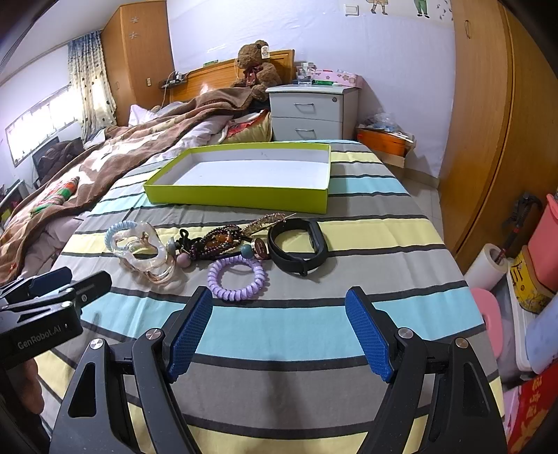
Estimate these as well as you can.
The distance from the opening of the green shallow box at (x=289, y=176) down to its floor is 3 centimetres.
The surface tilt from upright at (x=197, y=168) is 87 degrees.
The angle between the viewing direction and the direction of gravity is 49 degrees.
